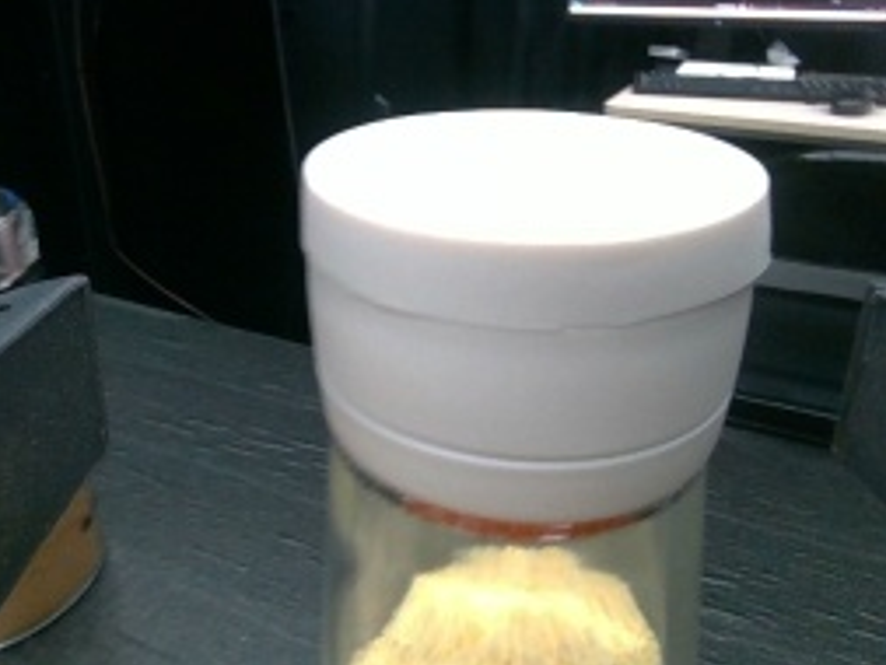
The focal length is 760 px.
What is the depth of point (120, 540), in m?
0.23
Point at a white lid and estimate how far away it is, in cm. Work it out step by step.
Location: (506, 218)
Edges: (302, 218), (768, 218)
Apparent span = 768 - 302 = 466 px
Real span ~ 5.2 cm
Distance = focal length * real span / apparent span = 760 * 5.2 / 466 = 8.5 cm
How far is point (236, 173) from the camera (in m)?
1.40
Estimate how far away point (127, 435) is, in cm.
27.2
